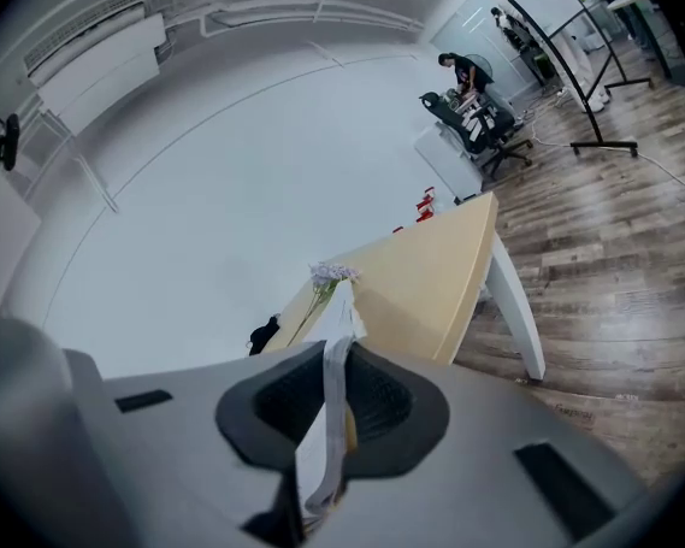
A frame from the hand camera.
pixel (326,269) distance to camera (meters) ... 0.479
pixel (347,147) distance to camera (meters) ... 1.295
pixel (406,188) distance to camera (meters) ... 1.490
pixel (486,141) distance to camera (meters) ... 1.228
